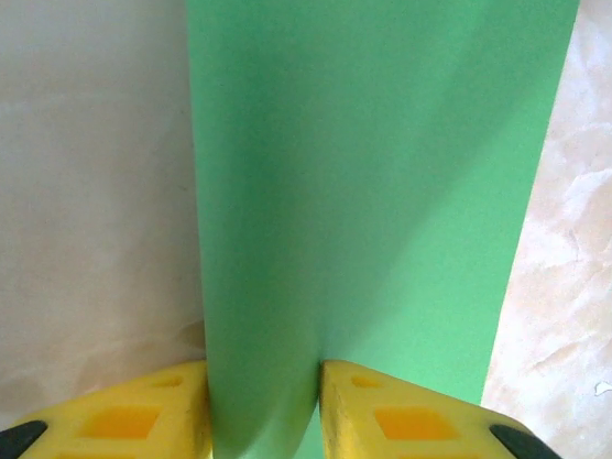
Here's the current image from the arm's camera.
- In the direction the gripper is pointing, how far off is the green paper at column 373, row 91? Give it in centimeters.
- 1.3 centimeters
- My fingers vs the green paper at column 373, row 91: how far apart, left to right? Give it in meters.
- right by 0.020 meters
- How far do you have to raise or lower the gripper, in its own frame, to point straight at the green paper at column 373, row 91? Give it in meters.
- up by 0.059 meters
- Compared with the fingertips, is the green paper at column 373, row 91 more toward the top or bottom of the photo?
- top
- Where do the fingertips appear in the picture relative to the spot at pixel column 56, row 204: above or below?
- below
